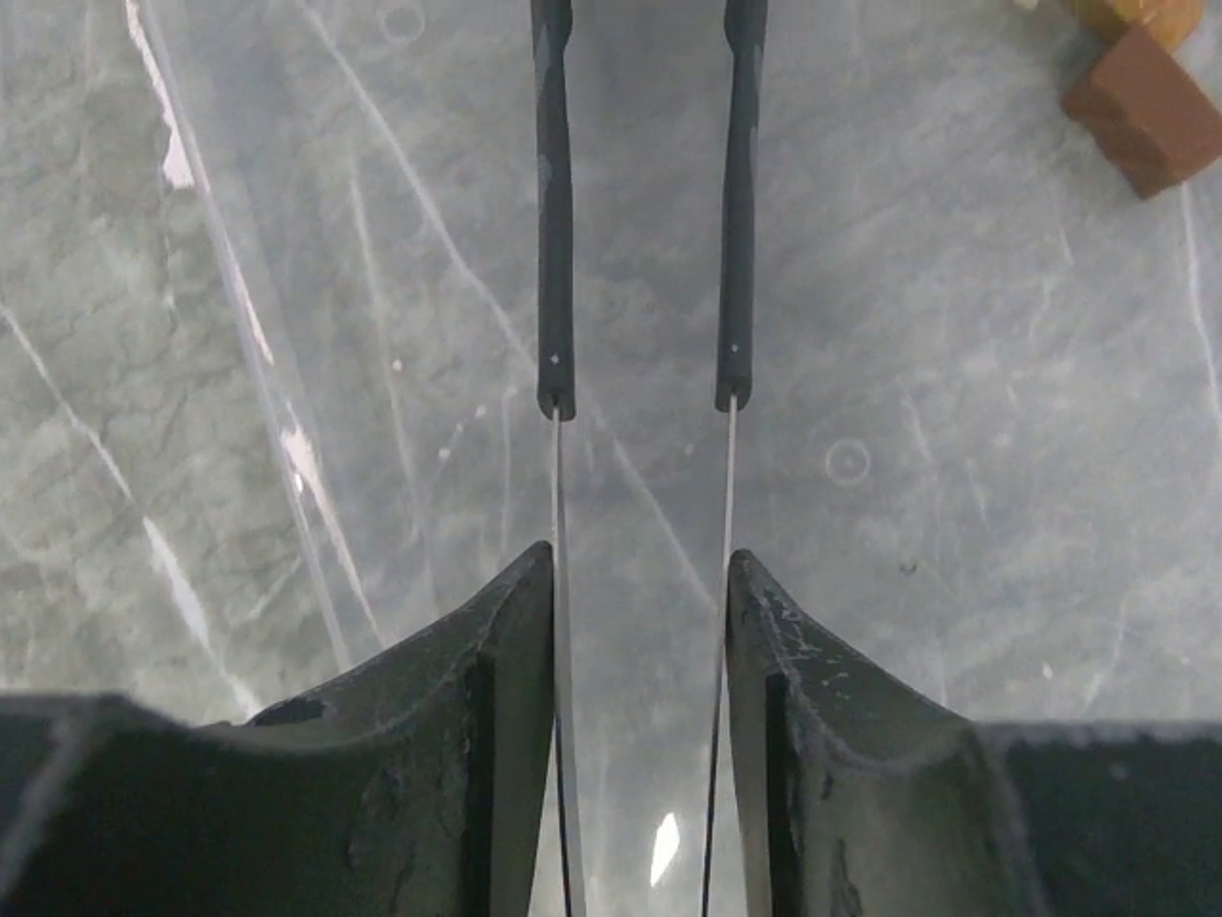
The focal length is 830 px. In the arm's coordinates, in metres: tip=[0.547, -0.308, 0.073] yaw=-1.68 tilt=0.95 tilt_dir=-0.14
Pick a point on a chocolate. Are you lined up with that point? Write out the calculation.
Chocolate: pixel (1138, 104)
Spot straight below the gripper: (645, 550)
Error right in the image ≈ 0.109 m
Error up in the image ≈ 0.100 m
Image right, in the arm's axes = (cos(yaw), sin(yaw)) = (cos(-1.68), sin(-1.68)) = (-0.109, -0.994)
Image up, in the arm's axes = (-sin(yaw), cos(yaw)) = (0.994, -0.109)
Move = error right · image right + error up · image up = 0.109 · (-0.109, -0.994) + 0.100 · (0.994, -0.109) = (0.088, -0.119) m
Target = tip + move = (0.547, -0.308) + (0.088, -0.119) = (0.635, -0.427) m
Distance to move = √(0.088² + (-0.119)²) = 0.148 m
Lined up (within 0.02 m)? 0.148 ≥ 0.02, so no
